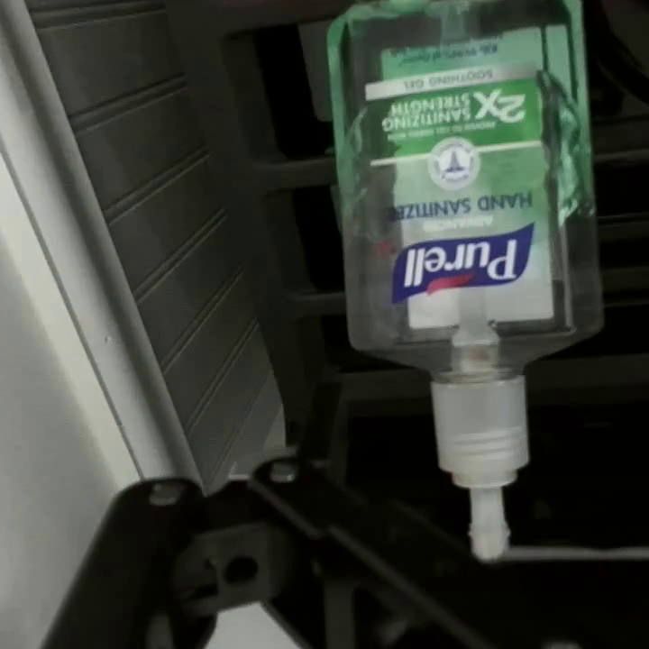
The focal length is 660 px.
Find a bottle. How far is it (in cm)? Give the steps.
Position in the image: (458, 77)
Endpoints: (346, 286), (596, 268)
Span in pixels = √((596 − 346)² + (286 − 268)²) = 251 px
Real span ≈ 6.8 cm
Distance = focal length × real span ÷ span in pixels = 660 × 6.8 ÷ 251 = 17.9 cm
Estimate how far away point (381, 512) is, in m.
0.096
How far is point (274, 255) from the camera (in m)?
0.231
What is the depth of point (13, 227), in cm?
25.1
